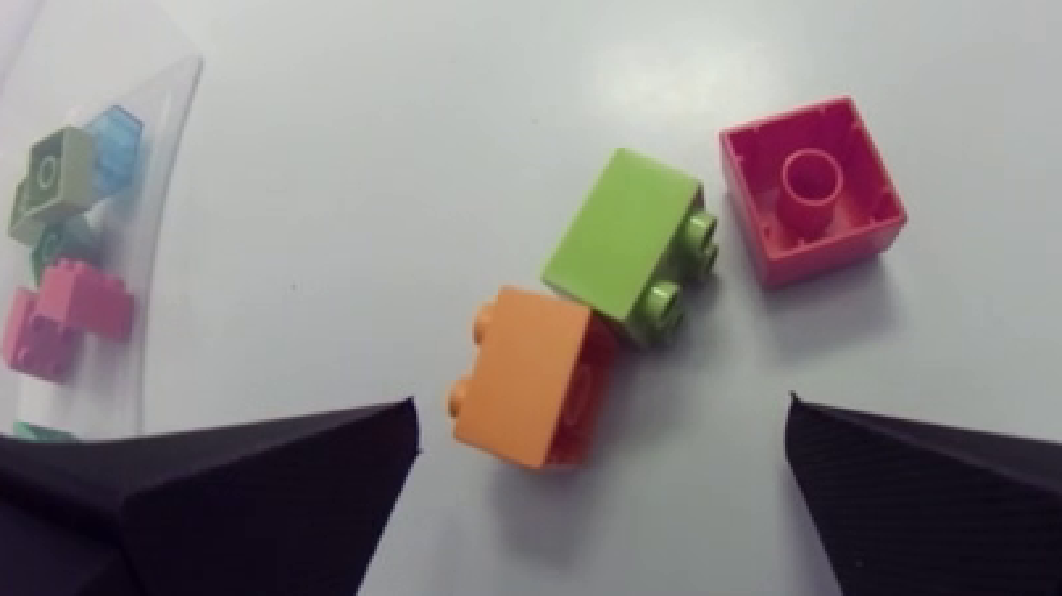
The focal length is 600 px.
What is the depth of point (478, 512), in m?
0.13
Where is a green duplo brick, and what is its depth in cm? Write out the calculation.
Position in the image: (639, 251)
Edges: (601, 313), (684, 176)
Size in the image = √((684 - 601)² + (313 - 176)²) = 160 px
Real size ≈ 3.1 cm
Distance from the camera = focal length · real size / size in the image = 600 · 3.1 / 160 = 11.6 cm
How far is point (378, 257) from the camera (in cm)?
16.0
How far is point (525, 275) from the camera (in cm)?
14.9
